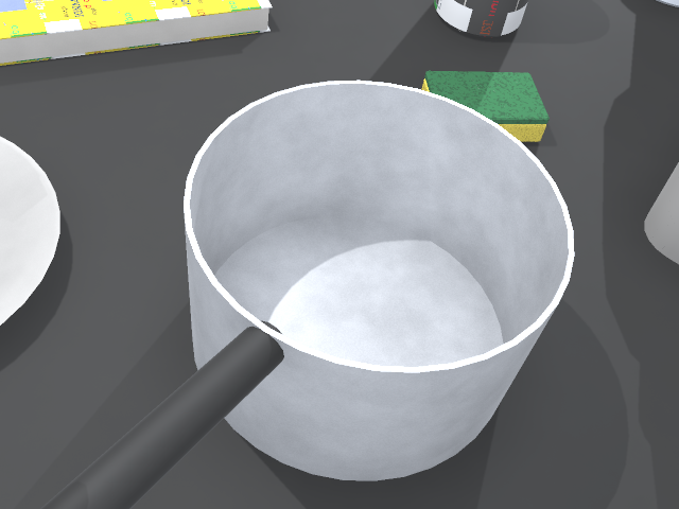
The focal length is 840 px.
<question>How far away does point 84,220 sit from the point where this was shot? No need to be exact.</question>
<answer>546 millimeters</answer>
<question>How far away does the pot at 351,275 sit from the point where this was shot? No need to be exact.</question>
<answer>539 millimeters</answer>
<question>How far away does point 281,373 sit from the point where this was shot? No need to be exact.</question>
<answer>387 millimeters</answer>
<question>How far away does the sponge at 494,99 sit from the point where this was shot? No need to be exact.</question>
<answer>640 millimeters</answer>
<question>How far away does point 267,13 sit from the point where this was shot? No need to be exact.</question>
<answer>689 millimeters</answer>
<question>How far away does point 56,407 sit from the point where this was shot? No need to be exact.</question>
<answer>459 millimeters</answer>
<question>I need the actual distance from point 510,115 to point 84,220, not the on-screen one. No need to be exact.</question>
<answer>318 millimeters</answer>
<question>What's the camera depth reading for point 510,115? No need to be exact.</question>
<answer>630 millimeters</answer>
